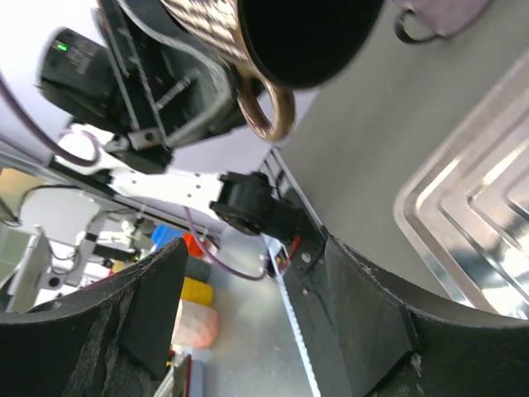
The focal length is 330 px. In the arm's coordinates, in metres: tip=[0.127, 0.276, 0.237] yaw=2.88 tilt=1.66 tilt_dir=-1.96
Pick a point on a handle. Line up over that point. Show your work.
Handle: pixel (273, 131)
Going straight down, the gripper lands at: (515, 357)
Error right in the picture ≈ 0.043 m (as if seen from straight overhead; perspective puts the point's pixel left of the landing spot)
Error up in the picture ≈ 0.021 m
Picture right, in the arm's axes = (cos(yaw), sin(yaw)) = (cos(2.88), sin(2.88)) = (-0.966, 0.259)
Picture up, in the arm's axes = (-sin(yaw), cos(yaw)) = (-0.259, -0.966)
Move = error right × picture right + error up × picture up = 0.043 × (-0.966, 0.259) + 0.021 × (-0.259, -0.966) = (-0.047, -0.009) m
New position = tip + move = (0.127, 0.276) + (-0.047, -0.009) = (0.080, 0.267) m
Distance to move = √((-0.047)² + (-0.009)²) = 0.048 m
Lined up before moving (within 0.02 m)? 0.048 ≥ 0.02, so no
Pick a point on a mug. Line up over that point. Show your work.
Mug: pixel (291, 45)
Going straight down, the gripper lands at: (515, 357)
Error right in the picture ≈ 0.073 m (as if seen from straight overhead; perspective puts the point's pixel left of the landing spot)
Error up in the picture ≈ 0.028 m
Picture right, in the arm's axes = (cos(yaw), sin(yaw)) = (cos(2.88), sin(2.88)) = (-0.966, 0.259)
Picture up, in the arm's axes = (-sin(yaw), cos(yaw)) = (-0.259, -0.966)
Move = error right × picture right + error up × picture up = 0.073 × (-0.966, 0.259) + 0.028 × (-0.259, -0.966) = (-0.078, -0.008) m
New position = tip + move = (0.127, 0.276) + (-0.078, -0.008) = (0.049, 0.268) m
Distance to move = √((-0.078)² + (-0.008)²) = 0.078 m
Lined up before moving (within 0.02 m)? 0.078 ≥ 0.02, so no
